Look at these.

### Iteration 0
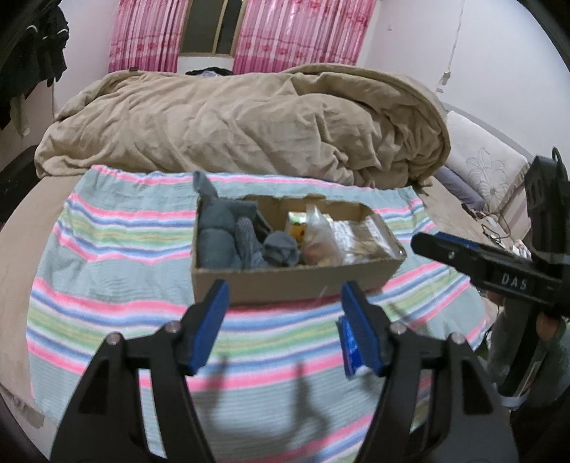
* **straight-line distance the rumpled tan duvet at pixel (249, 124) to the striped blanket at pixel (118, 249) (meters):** 0.344
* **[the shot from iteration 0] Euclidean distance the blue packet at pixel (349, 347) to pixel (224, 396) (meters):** 0.134

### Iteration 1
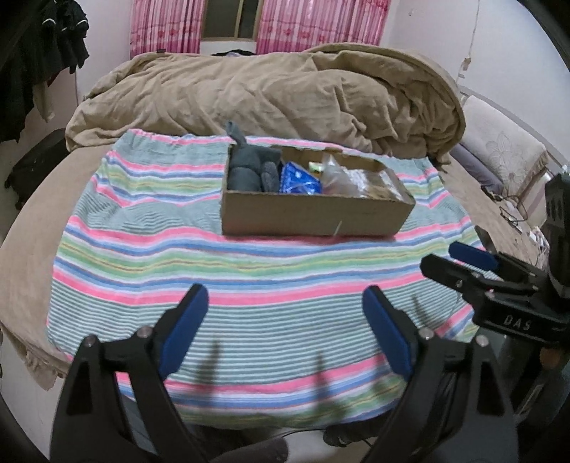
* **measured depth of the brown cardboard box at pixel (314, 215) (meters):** 0.251
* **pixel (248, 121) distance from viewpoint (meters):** 0.447
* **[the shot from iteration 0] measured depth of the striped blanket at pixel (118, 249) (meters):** 0.254
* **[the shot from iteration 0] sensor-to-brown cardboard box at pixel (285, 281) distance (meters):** 0.207
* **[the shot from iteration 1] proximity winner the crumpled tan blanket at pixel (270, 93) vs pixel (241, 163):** pixel (241, 163)
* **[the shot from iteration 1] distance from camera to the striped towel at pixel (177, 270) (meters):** 0.211
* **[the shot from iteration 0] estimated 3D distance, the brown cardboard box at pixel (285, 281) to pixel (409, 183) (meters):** 0.757
